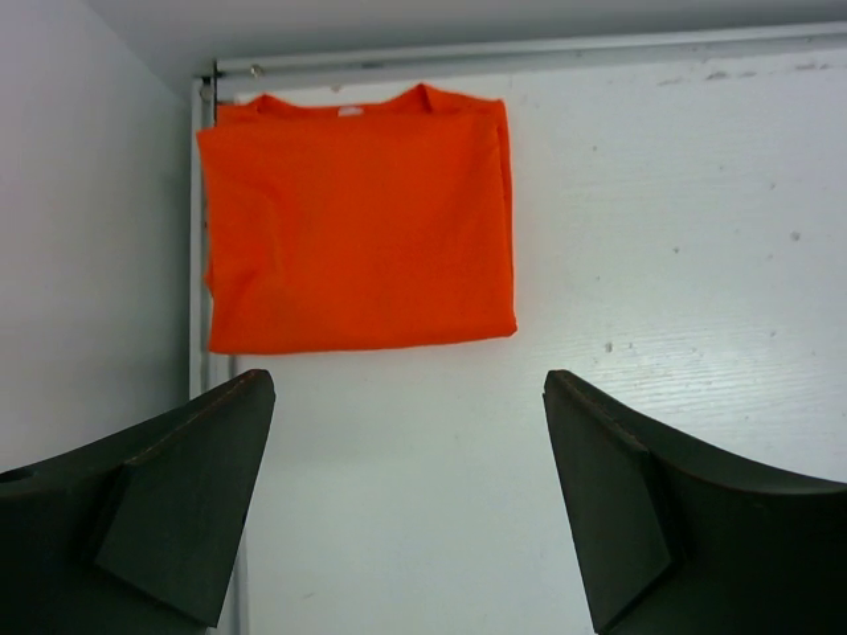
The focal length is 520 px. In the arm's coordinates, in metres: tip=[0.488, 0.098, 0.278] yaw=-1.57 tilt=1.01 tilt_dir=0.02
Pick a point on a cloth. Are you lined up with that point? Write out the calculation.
Cloth: pixel (360, 218)
Going straight down, the gripper lands at: (433, 387)
Offset right in the image ≈ -0.056 m
Offset up in the image ≈ 0.132 m
Image right, in the arm's axes = (cos(yaw), sin(yaw)) = (cos(-1.57), sin(-1.57)) = (0.001, -1.000)
Image up, in the arm's axes = (-sin(yaw), cos(yaw)) = (1.000, 0.001)
Move = offset right · image right + offset up · image up = -0.056 · (0.001, -1.000) + 0.132 · (1.000, 0.001) = (0.132, 0.056) m
New position = tip + move = (0.488, 0.098) + (0.132, 0.056) = (0.620, 0.154) m
Distance to move = √(0.132² + 0.056²) = 0.143 m
Lined up (within 0.02 m)? 0.143 ≥ 0.02, so no
